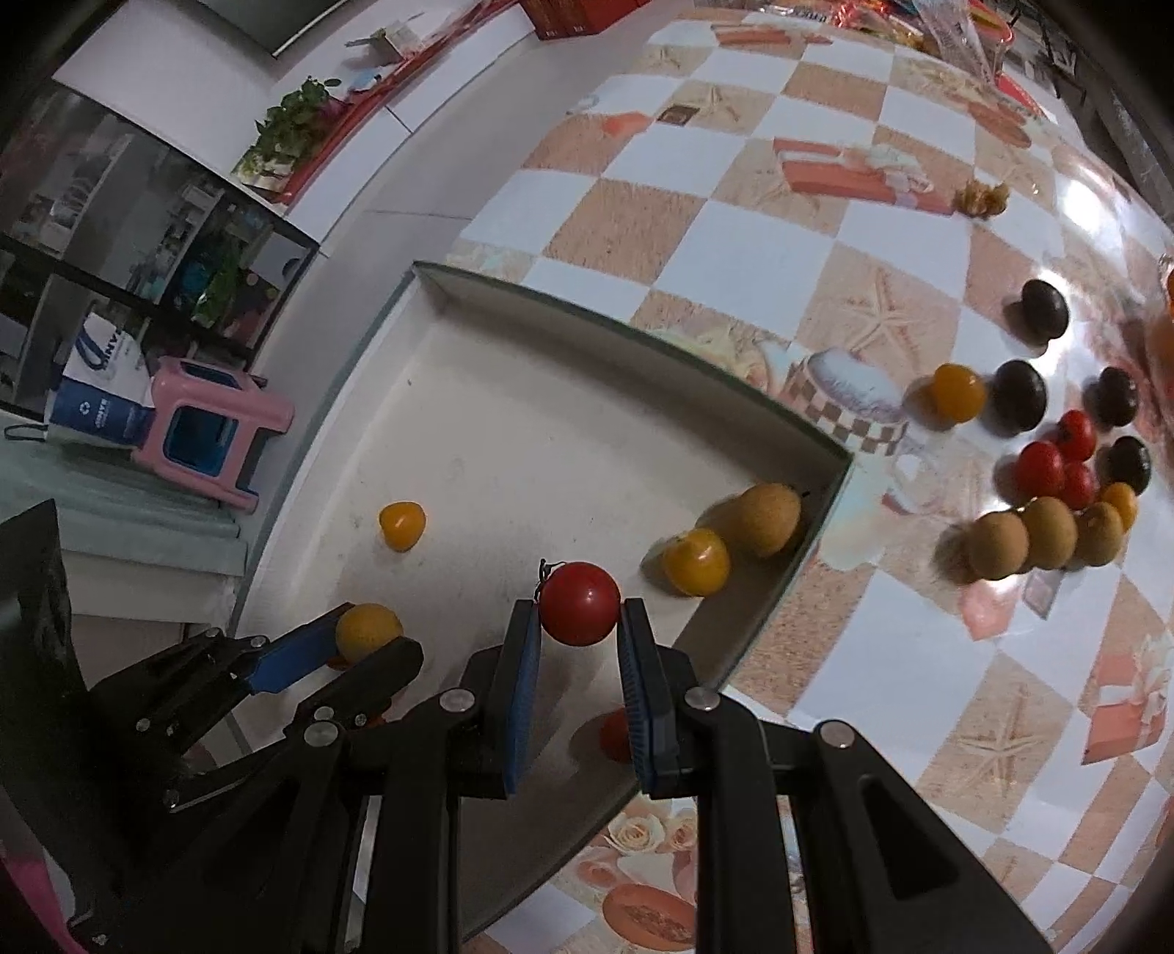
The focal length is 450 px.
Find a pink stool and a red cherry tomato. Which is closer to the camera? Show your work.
Pink stool: at (218, 461), depth: about 106.1 cm
Red cherry tomato: at (577, 597), depth: about 11.5 cm
Compare the depths: 11.5 < 106.1
Answer: red cherry tomato
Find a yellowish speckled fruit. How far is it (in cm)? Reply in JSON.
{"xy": [365, 627], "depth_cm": 14.8}
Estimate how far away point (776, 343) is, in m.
0.159
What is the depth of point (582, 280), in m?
0.196
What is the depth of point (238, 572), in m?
1.134
